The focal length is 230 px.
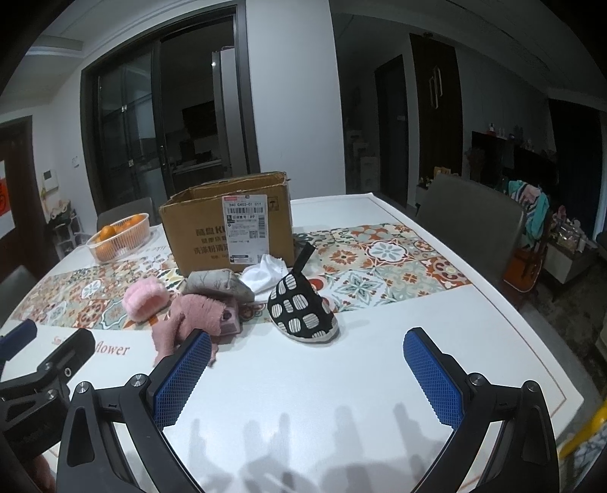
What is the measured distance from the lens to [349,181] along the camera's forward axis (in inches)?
136.42

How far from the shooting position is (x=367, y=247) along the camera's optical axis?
1.510ft

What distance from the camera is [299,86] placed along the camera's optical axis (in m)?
1.211

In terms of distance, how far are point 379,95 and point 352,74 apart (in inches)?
23.46

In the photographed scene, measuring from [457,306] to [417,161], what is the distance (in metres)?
2.548

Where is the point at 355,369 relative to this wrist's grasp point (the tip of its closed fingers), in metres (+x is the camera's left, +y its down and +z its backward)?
(-0.051, 0.080, -0.100)

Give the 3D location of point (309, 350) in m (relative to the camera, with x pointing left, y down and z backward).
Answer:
(-0.003, 0.103, -0.259)

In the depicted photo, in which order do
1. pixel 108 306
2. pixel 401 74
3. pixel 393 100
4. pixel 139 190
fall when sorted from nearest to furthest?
pixel 108 306, pixel 139 190, pixel 401 74, pixel 393 100

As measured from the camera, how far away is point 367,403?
0.630ft

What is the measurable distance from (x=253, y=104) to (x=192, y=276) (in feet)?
4.719

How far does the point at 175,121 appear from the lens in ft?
9.149

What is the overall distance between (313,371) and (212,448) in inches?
5.38

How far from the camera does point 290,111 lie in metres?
1.296

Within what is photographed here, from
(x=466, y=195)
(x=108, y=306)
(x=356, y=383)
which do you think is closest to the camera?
(x=356, y=383)

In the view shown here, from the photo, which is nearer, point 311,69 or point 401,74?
point 311,69

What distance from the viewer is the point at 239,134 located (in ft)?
4.736

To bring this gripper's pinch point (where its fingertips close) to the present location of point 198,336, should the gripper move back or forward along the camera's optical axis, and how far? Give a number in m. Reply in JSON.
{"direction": "back", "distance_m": 0.030}

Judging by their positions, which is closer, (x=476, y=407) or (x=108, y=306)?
(x=476, y=407)

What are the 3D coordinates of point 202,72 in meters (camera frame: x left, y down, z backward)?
(1.588, -2.868, -2.415)

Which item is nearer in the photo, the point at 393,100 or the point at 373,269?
the point at 373,269

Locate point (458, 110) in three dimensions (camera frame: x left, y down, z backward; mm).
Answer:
(-1785, -1772, -1892)

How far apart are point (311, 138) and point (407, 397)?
154.1cm

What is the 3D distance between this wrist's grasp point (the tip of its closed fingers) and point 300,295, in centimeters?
12.3

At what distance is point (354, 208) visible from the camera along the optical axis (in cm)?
68.2

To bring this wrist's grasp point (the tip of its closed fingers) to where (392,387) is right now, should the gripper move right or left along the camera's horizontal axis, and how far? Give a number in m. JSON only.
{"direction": "right", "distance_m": 0.087}

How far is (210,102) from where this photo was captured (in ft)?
8.979

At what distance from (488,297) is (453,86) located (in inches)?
115.10
